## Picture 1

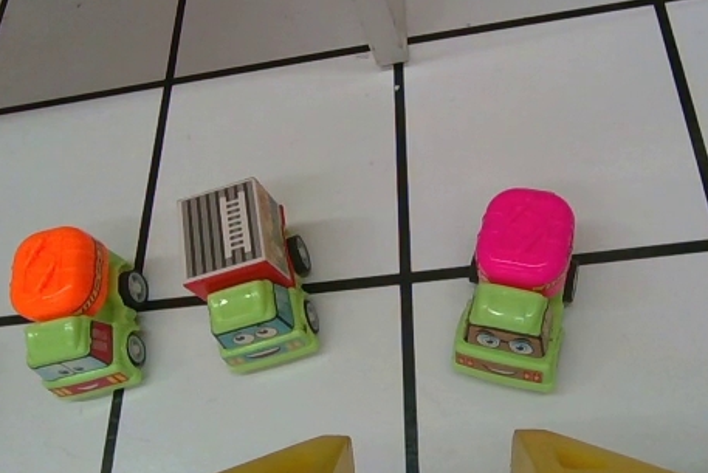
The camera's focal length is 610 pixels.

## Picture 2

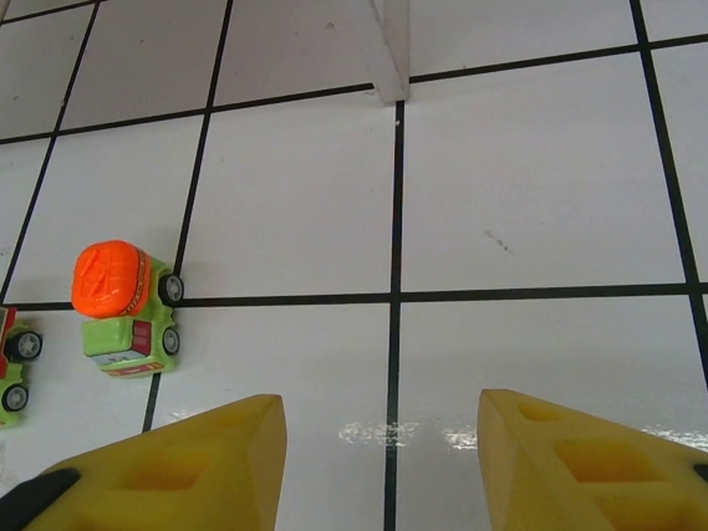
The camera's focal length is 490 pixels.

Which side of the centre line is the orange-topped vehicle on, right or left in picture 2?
Left.
